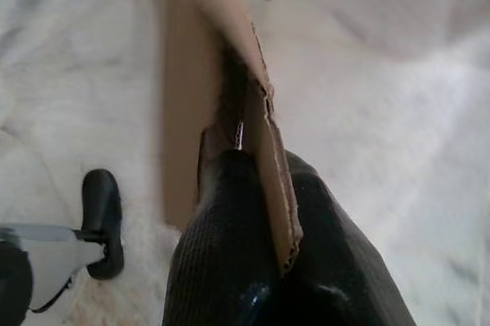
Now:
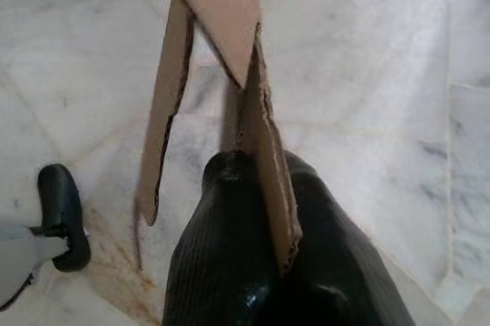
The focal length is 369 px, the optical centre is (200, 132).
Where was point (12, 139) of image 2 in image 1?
[26, 198]
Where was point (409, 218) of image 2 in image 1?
out of view
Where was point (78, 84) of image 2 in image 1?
[98, 151]
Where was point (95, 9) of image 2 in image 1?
[123, 76]
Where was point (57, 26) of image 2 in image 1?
[83, 89]
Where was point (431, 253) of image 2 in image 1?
out of view
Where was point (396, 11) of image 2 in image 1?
[435, 113]
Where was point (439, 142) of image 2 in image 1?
[470, 263]
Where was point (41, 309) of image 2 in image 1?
out of view
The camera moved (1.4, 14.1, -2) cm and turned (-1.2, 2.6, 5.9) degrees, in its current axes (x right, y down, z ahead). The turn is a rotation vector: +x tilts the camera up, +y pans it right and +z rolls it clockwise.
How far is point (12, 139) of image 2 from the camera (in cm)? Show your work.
In image 1: (26, 198)
Lens distortion: small
With the camera's turn undone = (26, 198) rotated by (1.2, -2.6, -5.9) degrees = (13, 210)
Parallax in y = 210 - 139 = 71 px
Pixels from centre = 210 - 132 = 78 px
Depth = (focal length * move down - pixels from centre * move ahead) / parallax = (369 * 14.1 - 78 * (-2)) / 71 = (5202.9 - (-156)) / 71 = 5358.9 / 71 = 75.5 cm
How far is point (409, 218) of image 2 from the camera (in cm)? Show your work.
In image 1: out of view, so can't triangulate
Estimated depth ≈ 64.4 cm
